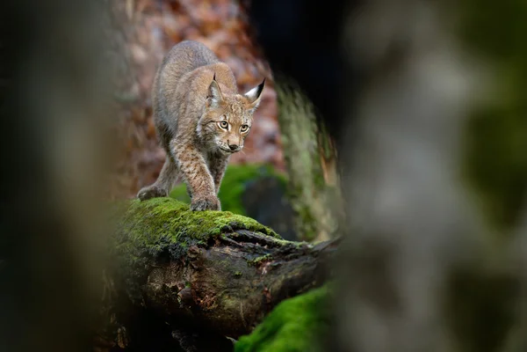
Q1. Distance between the blurred tree trunk located at (x=309, y=165) and the surface at (x=10, y=219) please
A1. Approx. 2.23 meters.

Q2. Is the surface at (x=475, y=194) farther from the camera than the lynx located at (x=198, y=121), or is it the other way around?
A2. The lynx located at (x=198, y=121).

Q3. distance from camera to the surface at (x=10, y=219)?
A3. Approx. 1.81 meters.

